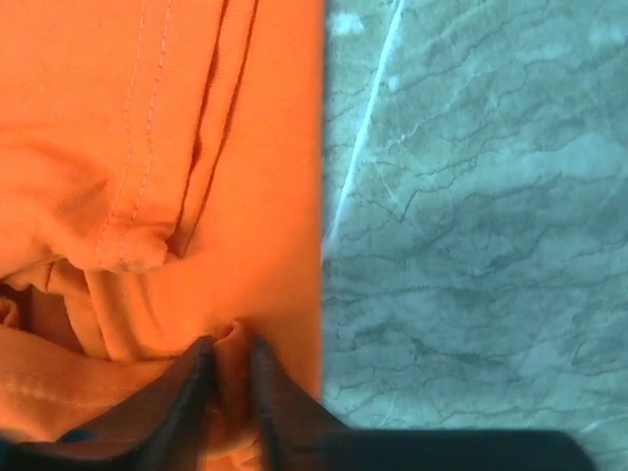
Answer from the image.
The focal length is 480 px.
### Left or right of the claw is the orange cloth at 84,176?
left

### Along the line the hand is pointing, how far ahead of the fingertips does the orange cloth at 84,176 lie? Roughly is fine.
approx. 3 centimeters

